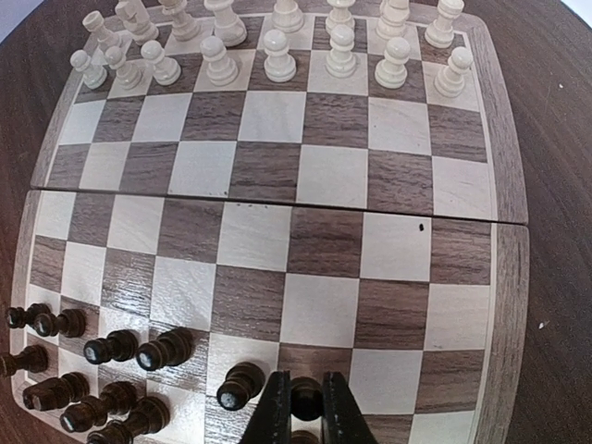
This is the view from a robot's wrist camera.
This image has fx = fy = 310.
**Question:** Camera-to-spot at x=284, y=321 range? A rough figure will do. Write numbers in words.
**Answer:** Thirteen centimetres.

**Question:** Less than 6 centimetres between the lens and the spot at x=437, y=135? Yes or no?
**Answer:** No.

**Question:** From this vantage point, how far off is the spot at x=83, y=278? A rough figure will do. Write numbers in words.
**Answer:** Thirteen centimetres.

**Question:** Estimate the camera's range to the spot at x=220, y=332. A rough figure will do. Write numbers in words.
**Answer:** Thirteen centimetres.

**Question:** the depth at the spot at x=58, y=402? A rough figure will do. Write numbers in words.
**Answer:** Ten centimetres.

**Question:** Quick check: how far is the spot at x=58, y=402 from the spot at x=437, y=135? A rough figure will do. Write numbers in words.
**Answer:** Twenty-two centimetres.

